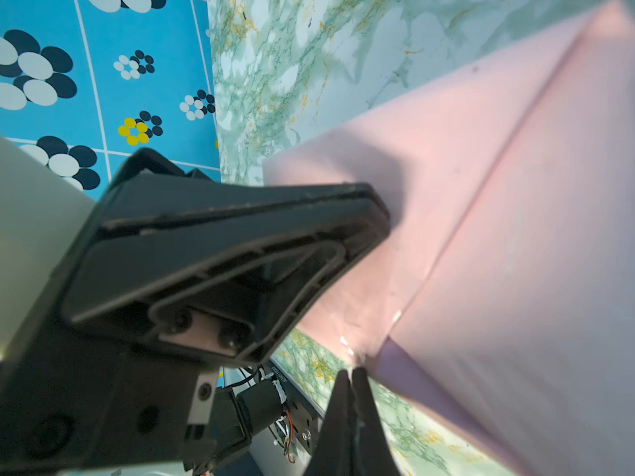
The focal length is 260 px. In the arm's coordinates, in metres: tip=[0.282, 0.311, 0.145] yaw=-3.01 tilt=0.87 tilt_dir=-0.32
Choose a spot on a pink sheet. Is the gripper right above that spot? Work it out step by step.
Pink sheet: at (473, 174)
Where the gripper would land: (485, 289)
Gap right in the picture ≈ 0.042 m (as if seen from straight overhead; perspective puts the point's pixel left of the landing spot)
Gap up in the picture ≈ 0.066 m
Picture right, in the arm's axes = (cos(yaw), sin(yaw)) = (cos(-3.01), sin(-3.01)) = (-0.991, -0.131)
Picture up, in the arm's axes = (-sin(yaw), cos(yaw)) = (0.131, -0.991)
Move = gap right * picture right + gap up * picture up = 0.042 * (-0.991, -0.131) + 0.066 * (0.131, -0.991) = (-0.033, -0.071) m
Goal = tip + move = (0.282, 0.311) + (-0.033, -0.071) = (0.249, 0.240) m
Length of the move = sqrt((-0.033)^2 + (-0.071)^2) = 0.078 m
Lined up (within 0.02 m)? 0.078 >= 0.02, so no
